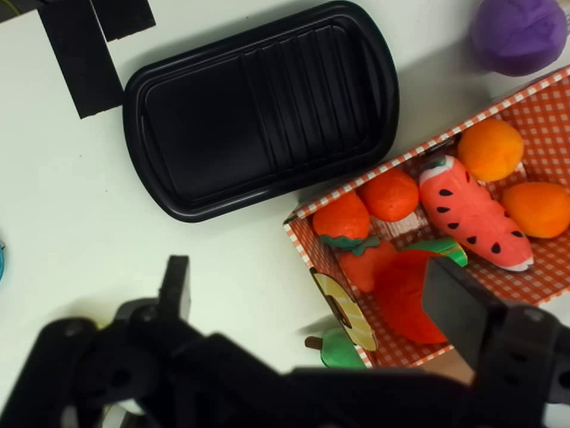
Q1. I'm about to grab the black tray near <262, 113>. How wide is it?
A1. 15.5 cm

